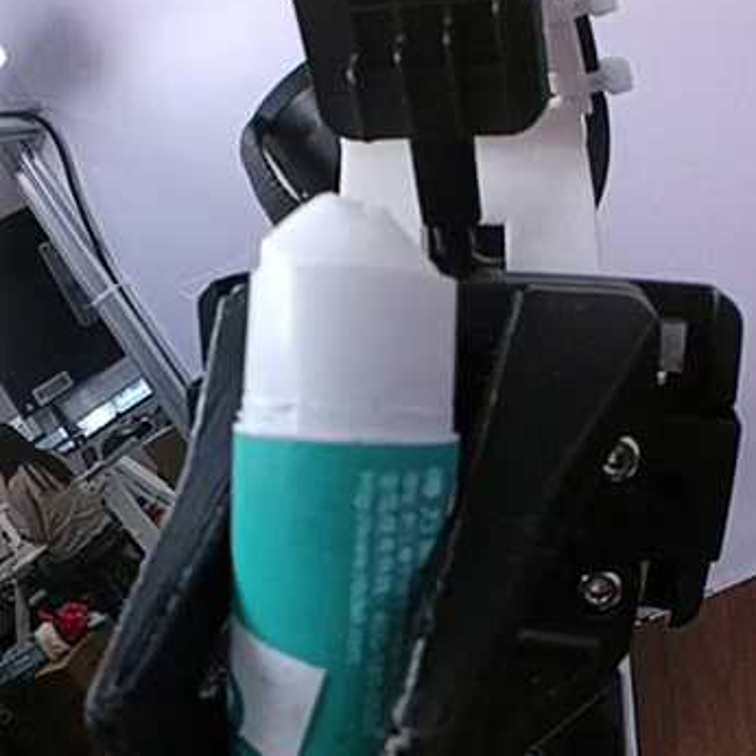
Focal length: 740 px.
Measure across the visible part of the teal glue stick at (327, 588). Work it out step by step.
Physical span ≈ 1.7 cm
Edge pixels: (234, 585), (413, 592)
Apparent span = √((413 − 234)² + (592 − 585)²) = 179 px
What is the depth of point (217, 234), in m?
0.666
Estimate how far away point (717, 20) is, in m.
0.455
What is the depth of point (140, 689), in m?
0.065
